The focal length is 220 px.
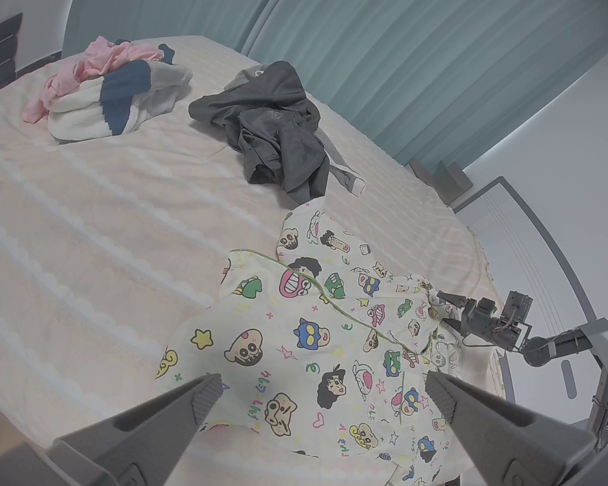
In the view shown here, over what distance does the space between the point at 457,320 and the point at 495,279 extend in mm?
689

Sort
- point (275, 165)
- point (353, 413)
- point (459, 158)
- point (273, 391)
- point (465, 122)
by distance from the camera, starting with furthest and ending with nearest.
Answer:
1. point (459, 158)
2. point (465, 122)
3. point (275, 165)
4. point (353, 413)
5. point (273, 391)

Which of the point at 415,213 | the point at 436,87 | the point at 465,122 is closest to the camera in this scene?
the point at 415,213

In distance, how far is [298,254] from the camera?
1.152 ft

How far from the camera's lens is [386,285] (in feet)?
1.417

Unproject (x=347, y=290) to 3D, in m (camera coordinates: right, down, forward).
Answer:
(0.074, 0.081, 0.357)

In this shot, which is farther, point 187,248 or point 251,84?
point 251,84

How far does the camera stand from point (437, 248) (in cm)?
73.4

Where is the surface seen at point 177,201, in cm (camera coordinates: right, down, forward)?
(-18.9, -6.6, 30.1)

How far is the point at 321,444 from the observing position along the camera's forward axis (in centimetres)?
19.7

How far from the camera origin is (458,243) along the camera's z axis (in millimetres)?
771

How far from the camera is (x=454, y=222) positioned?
0.859 m

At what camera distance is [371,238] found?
0.526 metres

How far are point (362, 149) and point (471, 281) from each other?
73.1 cm

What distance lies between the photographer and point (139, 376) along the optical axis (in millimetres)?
159

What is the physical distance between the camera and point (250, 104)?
15.71 inches

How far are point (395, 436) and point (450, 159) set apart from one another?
6.124 ft

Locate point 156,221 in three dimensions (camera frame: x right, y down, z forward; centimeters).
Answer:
(-20.0, -3.4, 26.6)

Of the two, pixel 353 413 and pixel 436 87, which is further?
pixel 436 87

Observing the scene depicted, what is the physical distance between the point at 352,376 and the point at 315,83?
59.31 inches

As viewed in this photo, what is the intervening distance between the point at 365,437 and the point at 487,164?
6.140ft

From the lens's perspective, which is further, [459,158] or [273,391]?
[459,158]

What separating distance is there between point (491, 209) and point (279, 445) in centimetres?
156.7
